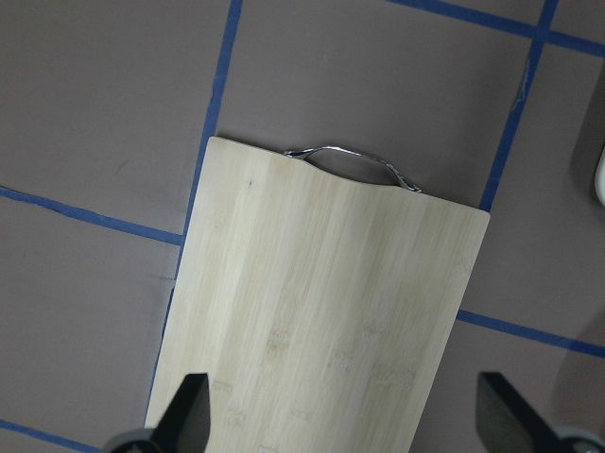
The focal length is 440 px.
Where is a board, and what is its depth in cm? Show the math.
Position in the image: (322, 280)
Opposite edges: (176, 284), (441, 357)
Span in pixels = √((441 - 176)² + (357 - 284)²) = 275 px
Physical span ≈ 24.1 cm
Distance from the camera = focal length · physical span / span in pixels = 440 · 24.1 / 275 = 38.6 cm
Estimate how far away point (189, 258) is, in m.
0.38
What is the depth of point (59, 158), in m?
0.39
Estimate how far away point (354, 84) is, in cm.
35.8
